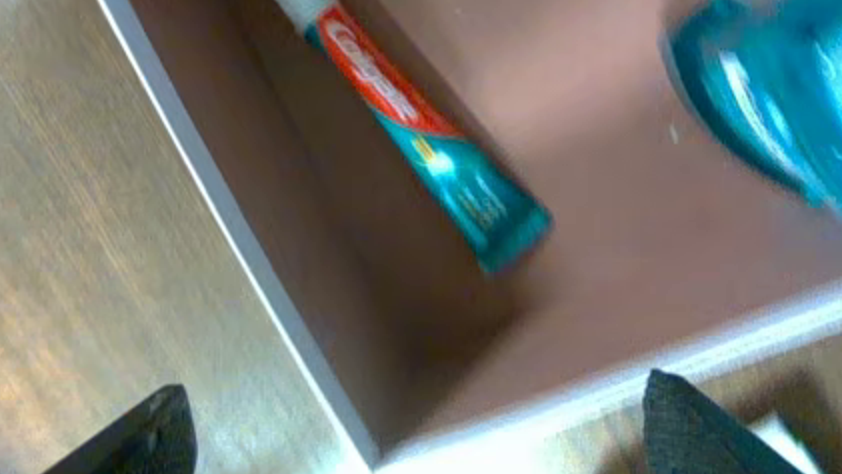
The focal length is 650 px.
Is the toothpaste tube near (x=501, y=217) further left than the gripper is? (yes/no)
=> no
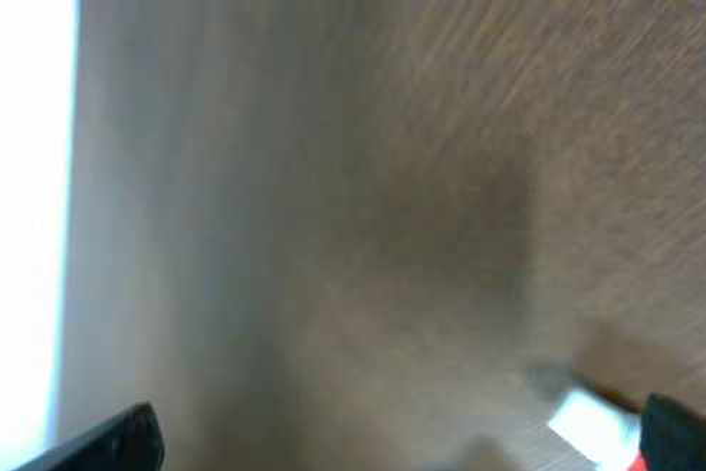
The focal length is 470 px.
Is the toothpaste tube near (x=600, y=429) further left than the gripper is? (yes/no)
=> no
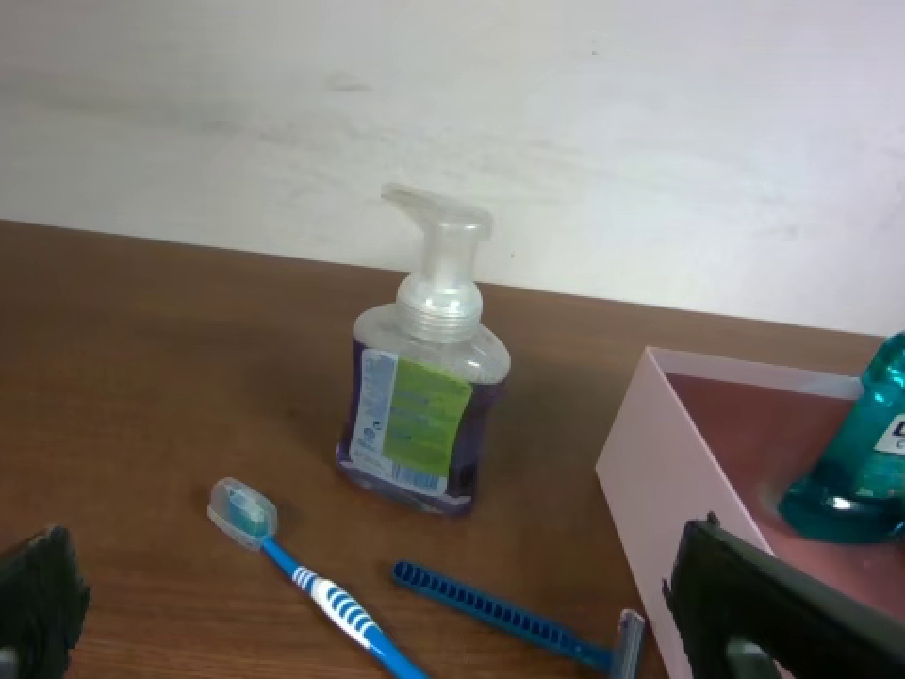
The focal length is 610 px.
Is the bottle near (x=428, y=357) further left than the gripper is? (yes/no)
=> no
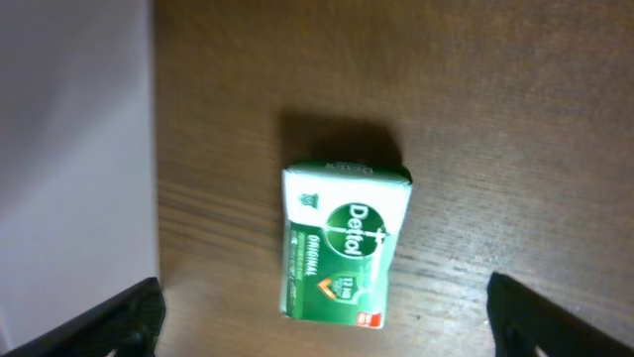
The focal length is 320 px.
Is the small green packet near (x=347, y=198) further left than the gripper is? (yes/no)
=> no
